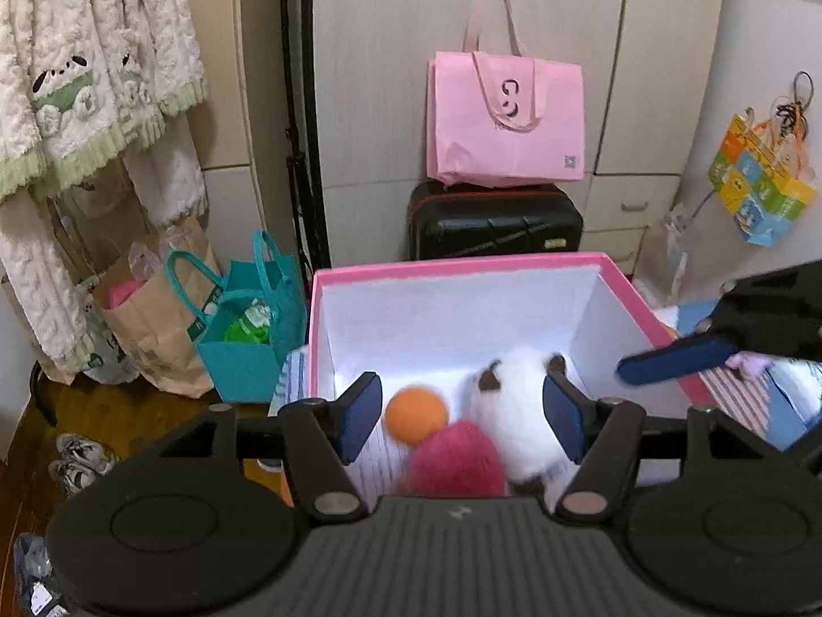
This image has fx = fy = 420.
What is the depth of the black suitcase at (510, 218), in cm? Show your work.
Physical span: about 36.0 cm
Opposite edges: (408, 220), (581, 217)
Span in pixels = sqrt((581 - 408)^2 + (220 - 217)^2) = 173 px
Depth = focal length * physical span / span in pixels = 420 * 36.0 / 173 = 87.4 cm
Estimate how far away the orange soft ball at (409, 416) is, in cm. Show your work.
Physical span: about 4.3 cm
Opposite edges: (386, 431), (440, 397)
Span in pixels = sqrt((440 - 386)^2 + (431 - 397)^2) = 64 px
Depth = focal length * physical span / span in pixels = 420 * 4.3 / 64 = 28.2 cm
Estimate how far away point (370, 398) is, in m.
0.135
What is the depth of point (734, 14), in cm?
79.8
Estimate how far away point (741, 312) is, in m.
0.161
